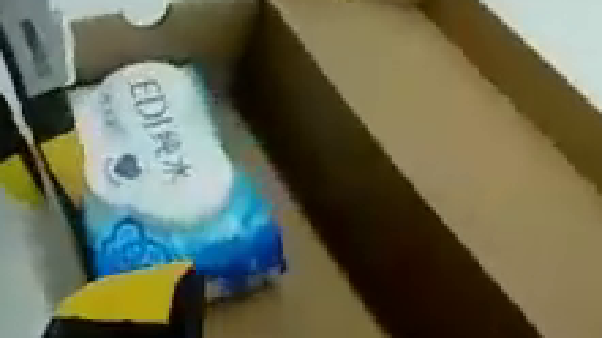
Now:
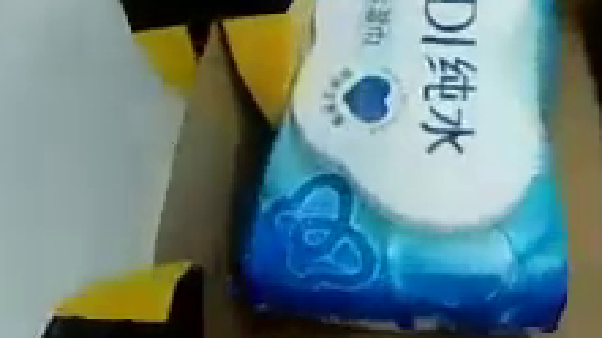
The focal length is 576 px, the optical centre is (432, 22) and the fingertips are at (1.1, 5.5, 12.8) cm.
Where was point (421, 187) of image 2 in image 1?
[177, 202]
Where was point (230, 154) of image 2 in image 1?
[66, 225]
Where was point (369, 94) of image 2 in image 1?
[127, 164]
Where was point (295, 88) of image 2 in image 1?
[85, 175]
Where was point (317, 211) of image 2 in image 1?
[127, 238]
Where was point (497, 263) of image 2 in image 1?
[234, 228]
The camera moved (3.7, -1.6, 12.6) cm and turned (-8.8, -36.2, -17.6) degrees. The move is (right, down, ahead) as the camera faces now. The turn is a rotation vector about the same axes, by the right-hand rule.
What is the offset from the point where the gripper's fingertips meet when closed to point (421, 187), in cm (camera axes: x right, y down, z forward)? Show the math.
In image 1: (177, 202)
Lens distortion: too large to triangulate
Estimated depth ≈ 15.2 cm
Right of the camera = (x - centre x) * depth / focal length = (421 - 432) * 15.2 / 576 = -0.3 cm
Down from the camera = (y - centre y) * depth / focal length = (187 - 22) * 15.2 / 576 = 4.4 cm
Offset = (right, down, depth) - fingertips = (-0.3, 4.4, 15.2) - (1.1, 5.5, 12.8) = (-1.4, -1.1, 2.4) cm
Is that point where the fingertips would close? no
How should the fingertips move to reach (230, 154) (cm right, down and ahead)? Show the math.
In image 1: (66, 225)
Lens distortion: too large to triangulate
Estimated depth ≈ 15.8 cm
Right of the camera ≈ -5.9 cm
Down from the camera ≈ 3.8 cm
Offset = (right, down, depth) - fingertips = (-5.9, 3.8, 15.8) - (1.1, 5.5, 12.8) = (-7.0, -1.7, 3.0) cm
Is that point where the fingertips would close? no
